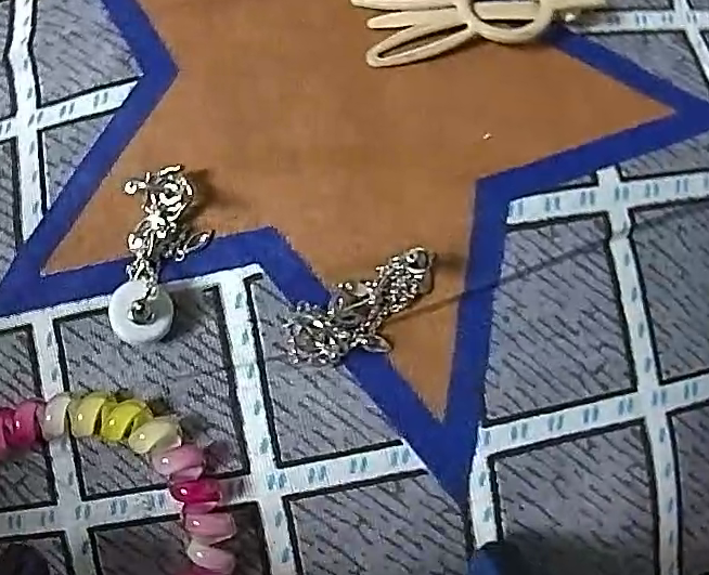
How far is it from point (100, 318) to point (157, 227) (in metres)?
0.022

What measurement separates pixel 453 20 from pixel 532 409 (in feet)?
0.272

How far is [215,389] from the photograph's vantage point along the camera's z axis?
0.123m

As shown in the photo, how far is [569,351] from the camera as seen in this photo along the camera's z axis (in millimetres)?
127

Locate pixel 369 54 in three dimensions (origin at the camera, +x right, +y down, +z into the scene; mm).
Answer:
(4, -50, 136)

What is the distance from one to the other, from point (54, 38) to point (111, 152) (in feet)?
0.111

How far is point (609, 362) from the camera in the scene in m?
0.127

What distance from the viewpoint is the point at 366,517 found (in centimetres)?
12.0

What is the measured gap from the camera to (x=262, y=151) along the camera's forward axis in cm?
13.2

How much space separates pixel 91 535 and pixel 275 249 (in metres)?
0.067

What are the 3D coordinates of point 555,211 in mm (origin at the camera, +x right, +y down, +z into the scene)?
(41, -16, 131)

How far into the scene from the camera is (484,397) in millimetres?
124

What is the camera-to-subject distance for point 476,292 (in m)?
0.128

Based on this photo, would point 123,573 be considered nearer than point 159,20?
Yes

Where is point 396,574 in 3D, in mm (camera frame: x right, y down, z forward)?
(9, 54, 118)

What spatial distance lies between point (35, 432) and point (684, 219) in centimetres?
14.2

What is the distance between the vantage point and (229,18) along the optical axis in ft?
0.451

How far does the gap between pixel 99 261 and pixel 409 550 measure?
3.28 inches

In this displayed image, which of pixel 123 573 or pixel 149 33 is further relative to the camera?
pixel 149 33

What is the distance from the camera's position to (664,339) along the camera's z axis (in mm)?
128
